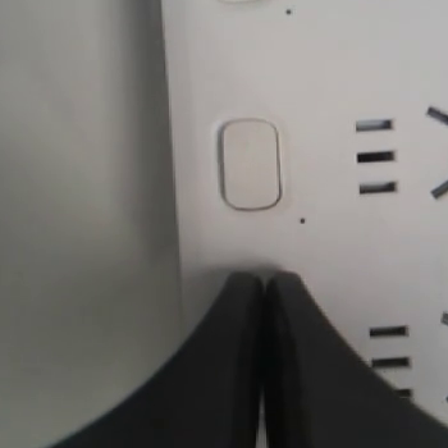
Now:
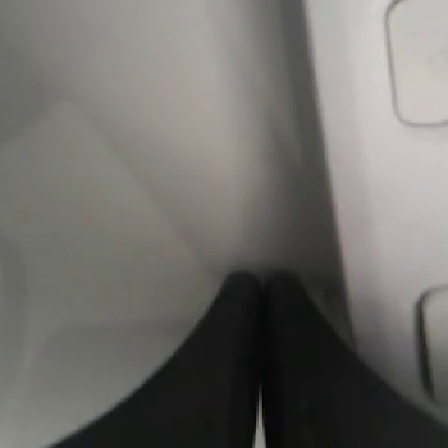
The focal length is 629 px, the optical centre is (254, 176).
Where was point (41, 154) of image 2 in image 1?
[18, 73]
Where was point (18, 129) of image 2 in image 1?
[3, 53]
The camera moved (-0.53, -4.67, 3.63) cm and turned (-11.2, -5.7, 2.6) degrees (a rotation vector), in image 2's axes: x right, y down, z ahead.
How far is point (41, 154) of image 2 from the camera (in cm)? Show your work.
Same point in image 1: (18, 73)
Lens distortion: small
With the camera's turn undone = (18, 73) rotated by (11.2, 5.7, -2.6) degrees = (70, -44)
Disparity in y = -44 - 154 = -198 px
Pixels from centre = -44 - 176 = -220 px
Depth = (focal length * move down - pixels from centre * move ahead) / disparity = (629 * (-4.67) - (-220) * 3.63) / (-198) = (-2937.43 - (-798.6)) / (-198) = -2138.83 / (-198) = 10.8 cm
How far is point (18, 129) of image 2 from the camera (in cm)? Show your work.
Same point in image 1: (3, 53)
Lens distortion: small
With the camera's turn undone = (3, 53) rotated by (11.2, 5.7, -2.6) degrees = (53, -64)
Disparity in y = -64 - 129 = -193 px
Pixels from centre = -64 - 176 = -240 px
Depth = (focal length * move down - pixels from centre * move ahead) / disparity = (629 * (-4.67) - (-240) * 3.63) / (-193) = (-2937.43 - (-871.2)) / (-193) = -2066.23 / (-193) = 10.7 cm
